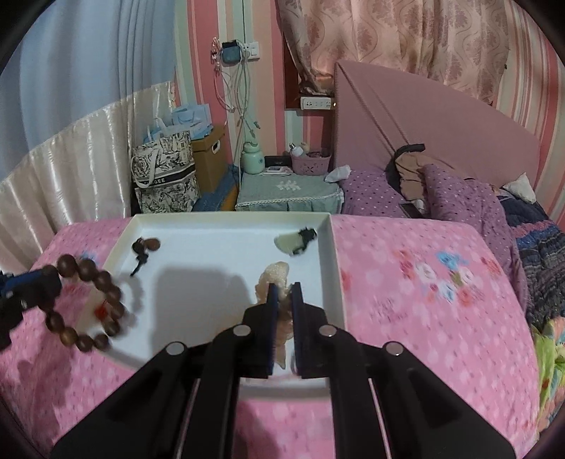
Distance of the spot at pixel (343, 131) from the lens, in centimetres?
87.9 cm
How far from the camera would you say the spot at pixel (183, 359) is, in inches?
2.4 in
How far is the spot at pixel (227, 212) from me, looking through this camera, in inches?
12.3 in
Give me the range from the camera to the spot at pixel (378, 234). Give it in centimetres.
31.0 cm
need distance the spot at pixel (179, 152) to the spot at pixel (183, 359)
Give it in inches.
31.1 in
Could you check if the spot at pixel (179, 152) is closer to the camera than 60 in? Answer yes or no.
Yes
